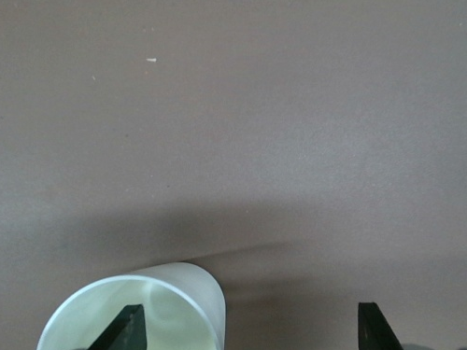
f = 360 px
**Tell the distance of the fingers tips to the cup at [190, 298]. (Unit: millimetres) Number only.**
31

